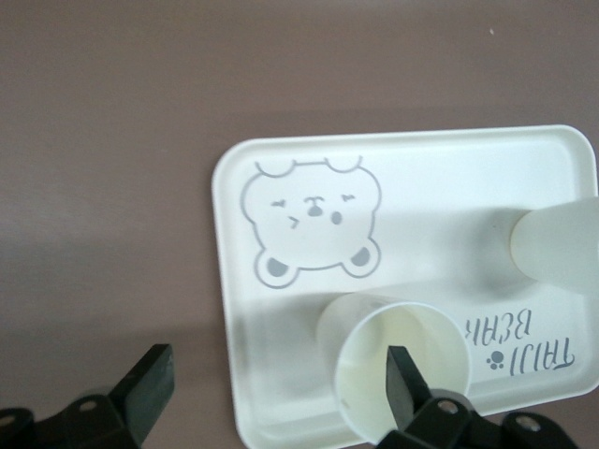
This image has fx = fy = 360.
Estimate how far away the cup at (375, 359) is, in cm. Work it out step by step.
Actual size ≈ 7.8 cm
Edge pixels: (333, 384), (450, 318)
Size in the image = √((450 - 333)² + (384 - 318)²) = 134 px
Depth = focal length × actual size / size in the image = 360 × 7.8 / 134 = 21.0 cm
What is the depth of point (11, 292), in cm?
22.7
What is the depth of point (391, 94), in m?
0.276
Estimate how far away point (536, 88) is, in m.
0.300
